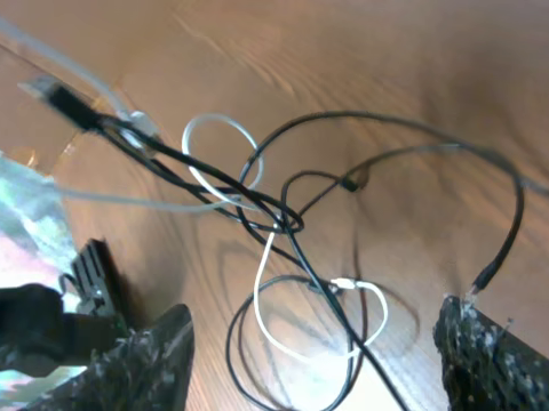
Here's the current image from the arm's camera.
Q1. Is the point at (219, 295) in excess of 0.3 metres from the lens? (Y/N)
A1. Y

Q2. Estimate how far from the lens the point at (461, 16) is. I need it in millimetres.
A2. Depth: 399 millimetres.

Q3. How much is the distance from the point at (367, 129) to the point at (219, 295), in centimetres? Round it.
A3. It comes to 27 centimetres.

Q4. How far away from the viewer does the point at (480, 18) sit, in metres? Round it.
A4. I'd say 0.38 metres.

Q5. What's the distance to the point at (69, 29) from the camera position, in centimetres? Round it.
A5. I'd estimate 79 centimetres.

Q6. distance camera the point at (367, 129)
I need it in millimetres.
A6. About 419 millimetres from the camera.

